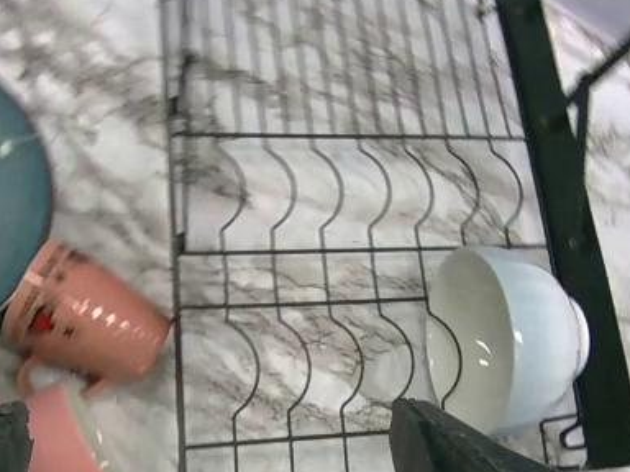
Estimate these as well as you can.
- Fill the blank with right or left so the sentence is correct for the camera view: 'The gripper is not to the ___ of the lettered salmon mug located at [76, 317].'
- Left
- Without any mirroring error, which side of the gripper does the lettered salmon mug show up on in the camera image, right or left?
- Left
